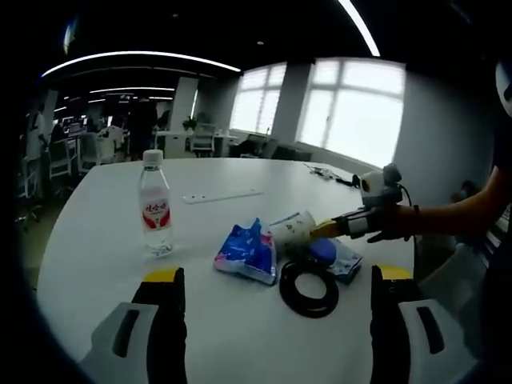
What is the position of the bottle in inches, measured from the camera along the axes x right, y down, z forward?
(-6.6, -0.6, 7.7)
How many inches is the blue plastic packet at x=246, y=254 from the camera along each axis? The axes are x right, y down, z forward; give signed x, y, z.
(-1.8, 3.8, 10.8)
